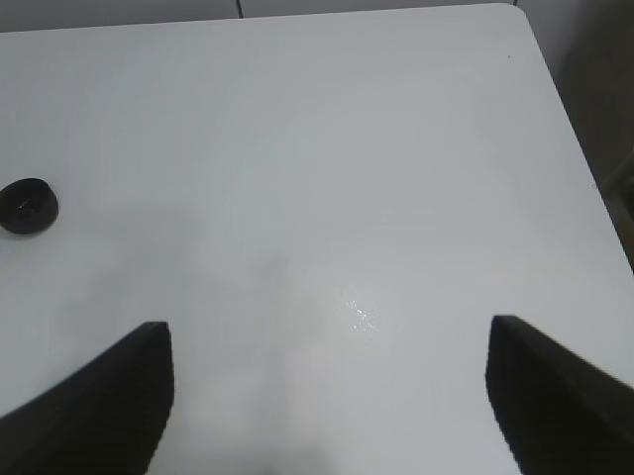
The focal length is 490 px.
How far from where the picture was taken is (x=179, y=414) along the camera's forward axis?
1.119ft

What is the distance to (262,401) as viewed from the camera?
0.34 m

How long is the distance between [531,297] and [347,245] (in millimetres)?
149

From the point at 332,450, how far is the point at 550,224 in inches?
10.18

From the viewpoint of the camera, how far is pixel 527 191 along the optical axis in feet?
1.46

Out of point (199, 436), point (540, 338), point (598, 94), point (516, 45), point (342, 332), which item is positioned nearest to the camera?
point (540, 338)

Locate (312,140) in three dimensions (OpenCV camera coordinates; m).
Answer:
(-0.005, -0.079, 0.485)

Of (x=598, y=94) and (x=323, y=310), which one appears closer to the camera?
(x=323, y=310)

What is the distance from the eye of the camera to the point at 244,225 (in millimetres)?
428

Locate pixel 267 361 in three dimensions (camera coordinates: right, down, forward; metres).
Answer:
(-0.036, 0.103, 0.360)

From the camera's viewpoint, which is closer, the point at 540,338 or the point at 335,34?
the point at 540,338

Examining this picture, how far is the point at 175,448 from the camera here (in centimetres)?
32.8

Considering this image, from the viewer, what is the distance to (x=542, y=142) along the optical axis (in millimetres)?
477

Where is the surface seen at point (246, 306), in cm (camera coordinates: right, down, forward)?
(-5.5, 6.7, 38.5)

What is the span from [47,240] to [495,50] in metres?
0.49

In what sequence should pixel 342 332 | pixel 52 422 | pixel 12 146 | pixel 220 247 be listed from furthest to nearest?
pixel 12 146, pixel 220 247, pixel 342 332, pixel 52 422

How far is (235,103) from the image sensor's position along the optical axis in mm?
515

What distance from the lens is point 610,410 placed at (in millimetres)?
77

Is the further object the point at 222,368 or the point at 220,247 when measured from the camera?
the point at 220,247

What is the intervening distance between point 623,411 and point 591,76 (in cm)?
80.3

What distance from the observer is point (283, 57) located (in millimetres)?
557

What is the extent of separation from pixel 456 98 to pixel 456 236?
0.17 meters

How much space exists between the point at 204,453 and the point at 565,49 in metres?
0.72
